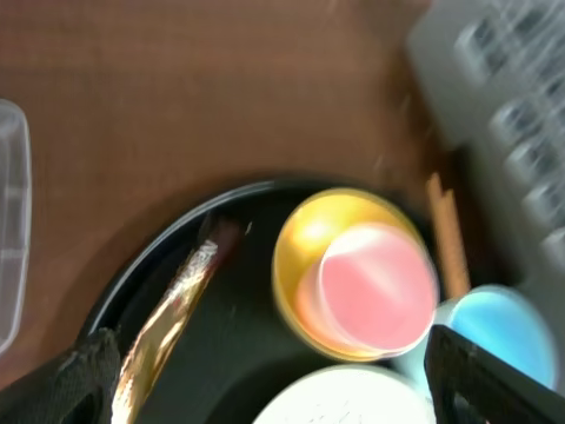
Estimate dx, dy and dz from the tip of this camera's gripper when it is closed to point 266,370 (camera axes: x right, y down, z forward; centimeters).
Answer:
(-1.0, 8.3, 18.6)

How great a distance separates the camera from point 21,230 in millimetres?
269

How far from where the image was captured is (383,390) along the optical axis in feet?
0.958

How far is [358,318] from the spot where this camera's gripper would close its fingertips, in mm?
145

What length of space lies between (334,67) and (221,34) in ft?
0.421

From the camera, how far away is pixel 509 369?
7.0 cm

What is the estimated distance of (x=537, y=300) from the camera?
33.8cm

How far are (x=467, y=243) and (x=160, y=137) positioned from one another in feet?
1.025

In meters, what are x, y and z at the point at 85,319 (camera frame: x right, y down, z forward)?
(-0.137, 0.075, 0.262)

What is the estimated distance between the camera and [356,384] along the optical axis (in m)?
0.287

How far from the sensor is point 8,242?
26.0 centimetres

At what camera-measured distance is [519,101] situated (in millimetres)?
345

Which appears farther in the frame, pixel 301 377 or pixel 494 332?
pixel 301 377

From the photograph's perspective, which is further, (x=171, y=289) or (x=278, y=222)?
(x=278, y=222)

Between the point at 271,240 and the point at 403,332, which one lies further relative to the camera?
the point at 271,240

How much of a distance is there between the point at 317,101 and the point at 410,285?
0.758ft

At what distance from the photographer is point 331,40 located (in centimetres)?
44.5

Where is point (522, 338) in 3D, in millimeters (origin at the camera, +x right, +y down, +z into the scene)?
(162, 86, 258)

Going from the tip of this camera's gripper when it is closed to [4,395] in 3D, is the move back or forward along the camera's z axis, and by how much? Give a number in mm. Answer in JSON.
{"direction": "back", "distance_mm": 34}

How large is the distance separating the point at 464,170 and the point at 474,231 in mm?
68

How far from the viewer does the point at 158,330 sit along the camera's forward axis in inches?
9.53

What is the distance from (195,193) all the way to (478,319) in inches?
9.19

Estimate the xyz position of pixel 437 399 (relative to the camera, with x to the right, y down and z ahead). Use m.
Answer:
(0.036, 0.044, 0.089)

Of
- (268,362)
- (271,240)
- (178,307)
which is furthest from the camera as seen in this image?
(271,240)

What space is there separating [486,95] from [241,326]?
1.045 ft

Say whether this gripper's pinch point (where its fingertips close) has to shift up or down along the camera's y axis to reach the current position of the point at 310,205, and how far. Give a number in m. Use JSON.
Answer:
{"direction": "up", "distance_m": 0.039}

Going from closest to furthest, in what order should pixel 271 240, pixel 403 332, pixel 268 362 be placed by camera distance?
1. pixel 403 332
2. pixel 268 362
3. pixel 271 240
